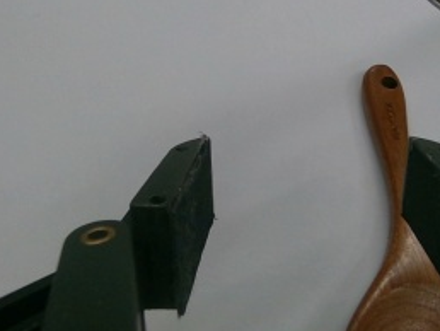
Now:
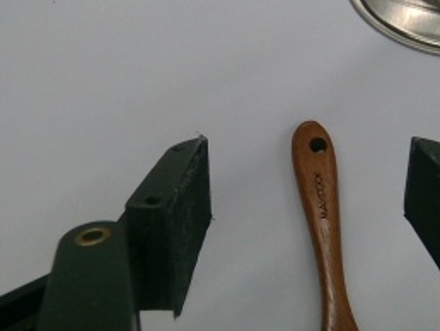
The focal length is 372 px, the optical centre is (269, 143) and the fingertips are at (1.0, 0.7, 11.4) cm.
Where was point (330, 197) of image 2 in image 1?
[400, 122]
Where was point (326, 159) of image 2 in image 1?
[397, 94]
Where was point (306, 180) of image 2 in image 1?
[377, 108]
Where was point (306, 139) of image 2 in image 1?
[377, 77]
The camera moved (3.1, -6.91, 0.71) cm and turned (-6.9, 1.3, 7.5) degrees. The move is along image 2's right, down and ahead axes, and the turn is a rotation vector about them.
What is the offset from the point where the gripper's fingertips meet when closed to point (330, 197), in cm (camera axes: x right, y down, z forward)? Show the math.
Match in image 1: (400, 122)
Lens distortion: small
Without the rotation = (400, 122) rotated by (6.9, -1.3, -7.5) degrees = (386, 60)
Disparity in y = 60 − 197 = -137 px
Pixels from centre = 60 − 143 = -83 px
Depth = (focal length × move down − pixels from centre × move ahead) ÷ disparity = (372 × (-6.91) − (-83) × 0.71) ÷ (-137) = (-2570.52 − (-58.93)) ÷ (-137) = -2511.59 ÷ (-137) = 18.3 cm
Right of the camera = (x − centre x) × depth ÷ focal length = (330 − 269) × 18.3 ÷ 372 = 3.0 cm
Down from the camera = (y − centre y) × depth ÷ focal length = (197 − 143) × 18.3 ÷ 372 = 2.7 cm
From the fingertips = (right, down, depth) − fingertips = (3.0, 2.7, 18.3) − (1.0, 0.7, 11.4) = (2.0, 2.0, 6.9) cm
Would the fingertips close on that exact spot? no
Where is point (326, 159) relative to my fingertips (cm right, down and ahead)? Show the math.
Match in image 1: (397, 94)
Lens distortion: small
Without the rotation = (397, 94) rotated by (6.9, -1.3, -7.5) degrees = (380, 32)
Disparity in y = 32 − 159 = -127 px
Pixels from centre = 32 − 143 = -111 px
Depth = (focal length × move down − pixels from centre × move ahead) ÷ disparity = (372 × (-6.91) − (-111) × 0.71) ÷ (-127) = (-2570.52 − (-78.81)) ÷ (-127) = -2491.71 ÷ (-127) = 19.6 cm
Right of the camera = (x − centre x) × depth ÷ focal length = (326 − 269) × 19.6 ÷ 372 = 3.0 cm
Down from the camera = (y − centre y) × depth ÷ focal length = (159 − 143) × 19.6 ÷ 372 = 0.8 cm
From the fingertips = (right, down, depth) − fingertips = (3.0, 0.8, 19.6) − (1.0, 0.7, 11.4) = (2.0, 0.1, 8.2) cm
Would the fingertips close on that exact spot? no
